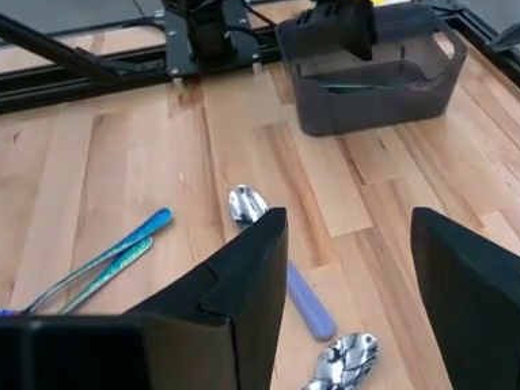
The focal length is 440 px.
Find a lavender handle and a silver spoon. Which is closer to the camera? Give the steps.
Lavender handle: pixel (319, 321), depth ≈ 33.9 cm
Silver spoon: pixel (346, 362), depth ≈ 30.4 cm
Depths: 30.4 < 33.9
Closer to the camera: silver spoon
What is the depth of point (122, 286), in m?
0.374
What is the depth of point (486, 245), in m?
0.083
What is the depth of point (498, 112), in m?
0.521
